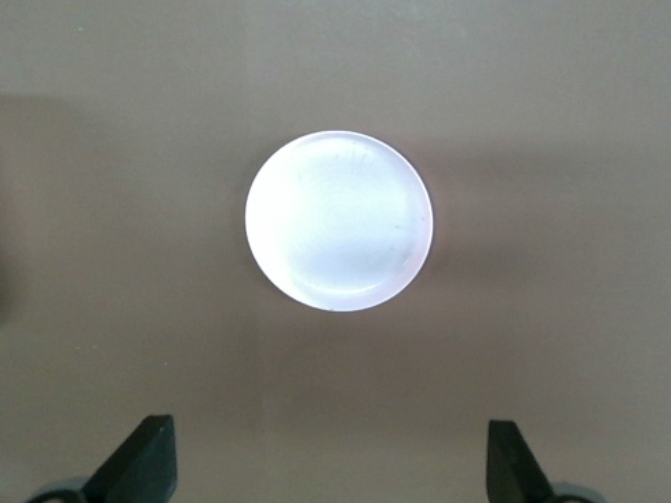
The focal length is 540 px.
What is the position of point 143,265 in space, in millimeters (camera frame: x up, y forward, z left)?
(-15, 587, 205)

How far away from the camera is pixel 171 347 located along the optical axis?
0.62 m

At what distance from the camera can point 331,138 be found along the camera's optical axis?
1.668 feet

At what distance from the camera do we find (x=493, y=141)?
50.0 cm

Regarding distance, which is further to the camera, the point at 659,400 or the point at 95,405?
the point at 95,405

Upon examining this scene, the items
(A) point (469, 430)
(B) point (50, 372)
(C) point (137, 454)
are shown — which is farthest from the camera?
(B) point (50, 372)

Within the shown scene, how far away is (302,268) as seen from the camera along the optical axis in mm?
559

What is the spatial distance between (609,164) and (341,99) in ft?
0.87

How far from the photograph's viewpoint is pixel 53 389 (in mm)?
654

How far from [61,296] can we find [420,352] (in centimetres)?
40.3

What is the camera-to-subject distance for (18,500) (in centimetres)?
71.5

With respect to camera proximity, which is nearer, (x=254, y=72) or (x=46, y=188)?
(x=254, y=72)

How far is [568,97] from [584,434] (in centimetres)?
37.5

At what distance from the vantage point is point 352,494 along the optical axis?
0.65m

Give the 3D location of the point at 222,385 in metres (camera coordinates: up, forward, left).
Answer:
(-0.153, 0.623, 0.128)

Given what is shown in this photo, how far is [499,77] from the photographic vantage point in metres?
0.48

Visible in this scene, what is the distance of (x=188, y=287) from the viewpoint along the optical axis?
1.932ft

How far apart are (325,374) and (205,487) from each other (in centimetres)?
22.6

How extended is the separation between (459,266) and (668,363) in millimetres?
253

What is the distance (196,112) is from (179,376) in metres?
0.30

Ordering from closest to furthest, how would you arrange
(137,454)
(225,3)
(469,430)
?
(137,454)
(225,3)
(469,430)

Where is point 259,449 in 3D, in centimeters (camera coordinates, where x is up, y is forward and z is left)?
(-23.6, 64.6, 8.9)

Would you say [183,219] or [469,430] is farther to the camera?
[469,430]
